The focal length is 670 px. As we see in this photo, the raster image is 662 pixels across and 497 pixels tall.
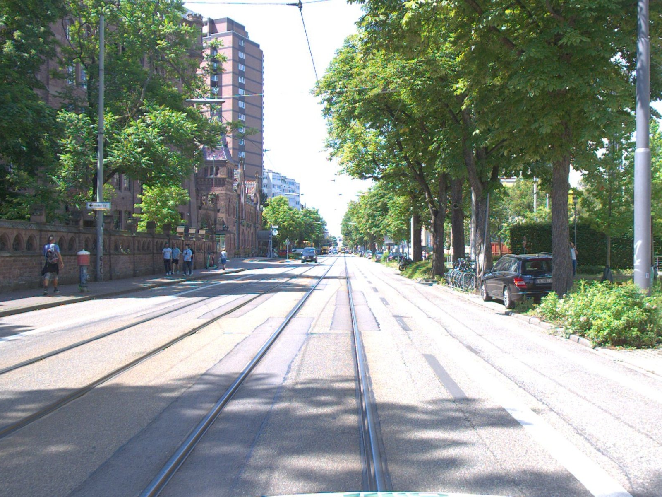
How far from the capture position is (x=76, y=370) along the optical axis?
871 cm

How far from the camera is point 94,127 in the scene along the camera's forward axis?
3461 cm

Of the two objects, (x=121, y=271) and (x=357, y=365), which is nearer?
(x=357, y=365)

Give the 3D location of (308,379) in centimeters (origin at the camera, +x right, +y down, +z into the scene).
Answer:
(-26, 146, 786)

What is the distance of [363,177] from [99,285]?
2081 cm

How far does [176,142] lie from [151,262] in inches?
271

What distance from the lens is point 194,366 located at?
345 inches

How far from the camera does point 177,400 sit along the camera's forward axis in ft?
22.0

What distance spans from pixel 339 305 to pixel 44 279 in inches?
473

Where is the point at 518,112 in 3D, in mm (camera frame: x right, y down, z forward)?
(4389, -3020, 15423)

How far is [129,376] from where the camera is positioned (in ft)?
26.7

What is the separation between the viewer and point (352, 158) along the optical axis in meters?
38.6

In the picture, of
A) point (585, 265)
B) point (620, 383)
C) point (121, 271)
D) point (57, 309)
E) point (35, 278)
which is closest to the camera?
point (620, 383)

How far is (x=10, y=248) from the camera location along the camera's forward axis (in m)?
22.2

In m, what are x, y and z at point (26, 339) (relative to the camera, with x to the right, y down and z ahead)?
(-5.25, 1.50, 11.78)

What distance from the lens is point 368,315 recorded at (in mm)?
15412

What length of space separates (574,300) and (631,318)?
198 centimetres

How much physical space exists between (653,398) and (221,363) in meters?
5.26

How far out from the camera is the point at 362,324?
13577mm

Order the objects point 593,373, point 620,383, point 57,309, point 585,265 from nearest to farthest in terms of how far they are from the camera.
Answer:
point 620,383 → point 593,373 → point 57,309 → point 585,265

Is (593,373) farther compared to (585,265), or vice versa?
(585,265)

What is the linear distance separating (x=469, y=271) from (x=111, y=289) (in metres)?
13.6

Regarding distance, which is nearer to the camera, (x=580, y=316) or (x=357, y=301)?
(x=580, y=316)
